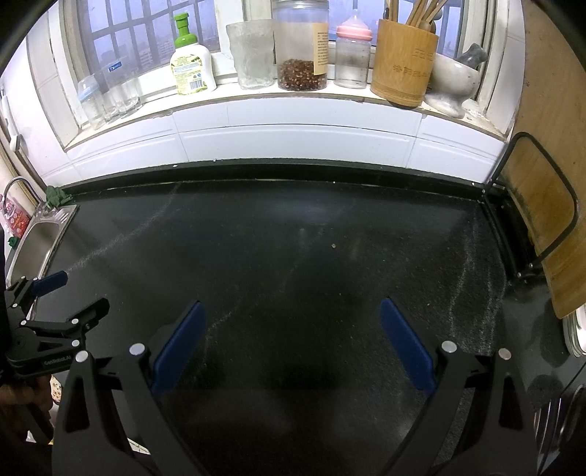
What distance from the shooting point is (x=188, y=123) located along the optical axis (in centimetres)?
34.2

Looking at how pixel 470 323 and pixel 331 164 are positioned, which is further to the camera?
pixel 331 164

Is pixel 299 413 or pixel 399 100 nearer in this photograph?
pixel 299 413

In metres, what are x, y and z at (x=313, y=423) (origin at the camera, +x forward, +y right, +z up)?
(0.202, 0.022, -0.218)

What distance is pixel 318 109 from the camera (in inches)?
12.41

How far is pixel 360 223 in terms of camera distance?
14.33 inches

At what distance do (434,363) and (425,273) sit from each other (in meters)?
0.291

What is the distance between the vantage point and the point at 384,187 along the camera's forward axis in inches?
16.21

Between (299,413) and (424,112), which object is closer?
(299,413)

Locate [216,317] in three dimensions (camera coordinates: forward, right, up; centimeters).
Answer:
(28.2, -10.7, -10.4)

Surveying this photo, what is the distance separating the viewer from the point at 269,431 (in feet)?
0.644

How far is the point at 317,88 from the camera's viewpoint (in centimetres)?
29.4

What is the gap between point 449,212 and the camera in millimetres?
376

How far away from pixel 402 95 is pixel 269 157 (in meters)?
0.264

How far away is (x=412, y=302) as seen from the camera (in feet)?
0.930

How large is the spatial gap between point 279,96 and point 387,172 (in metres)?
0.237

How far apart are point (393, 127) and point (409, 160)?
8.3cm
